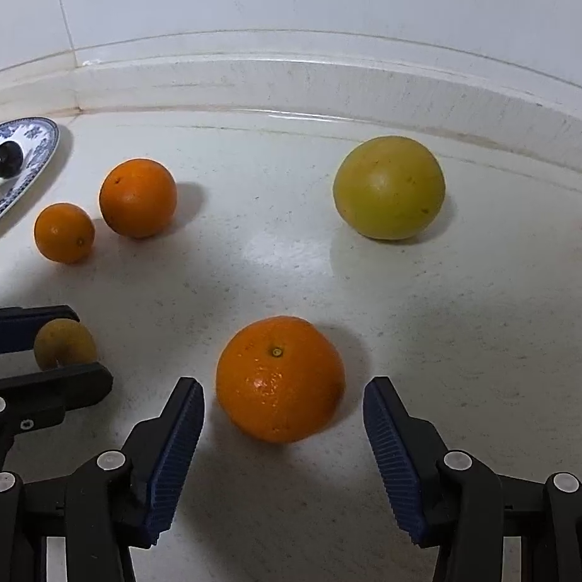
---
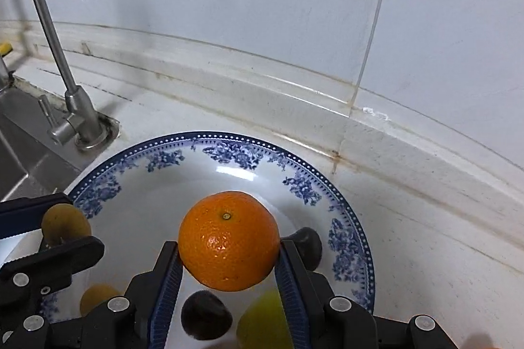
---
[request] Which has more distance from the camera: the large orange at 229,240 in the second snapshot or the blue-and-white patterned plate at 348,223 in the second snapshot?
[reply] blue-and-white patterned plate
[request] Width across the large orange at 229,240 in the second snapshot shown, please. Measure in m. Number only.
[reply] 0.039
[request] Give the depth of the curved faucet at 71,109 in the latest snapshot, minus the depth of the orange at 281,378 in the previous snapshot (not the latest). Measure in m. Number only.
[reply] 0.132
